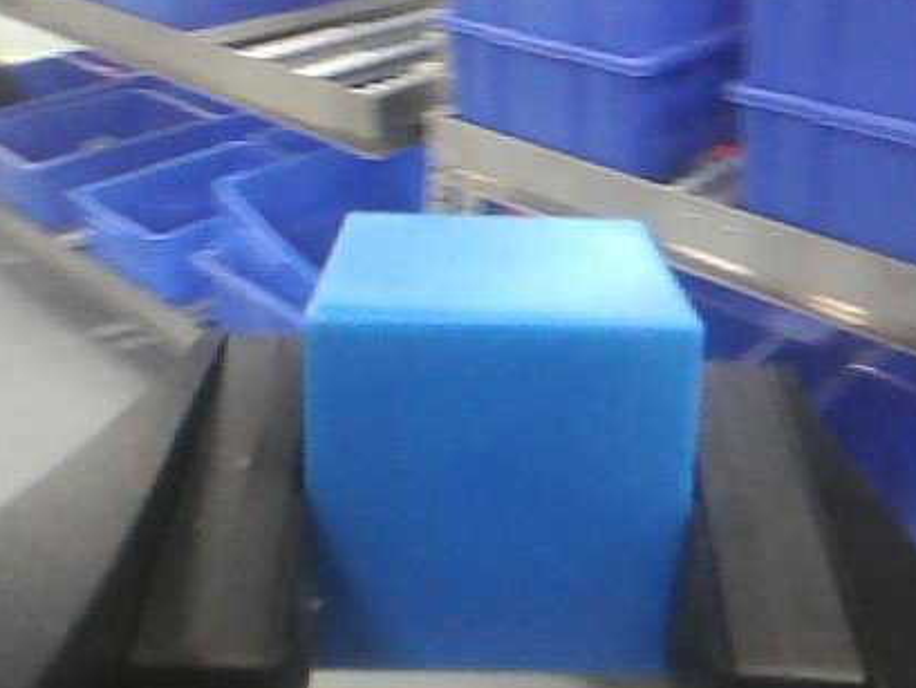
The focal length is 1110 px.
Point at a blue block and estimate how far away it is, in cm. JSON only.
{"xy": [505, 366], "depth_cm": 9.6}
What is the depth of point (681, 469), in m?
0.10
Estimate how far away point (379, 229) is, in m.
0.11
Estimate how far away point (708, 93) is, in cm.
139.4
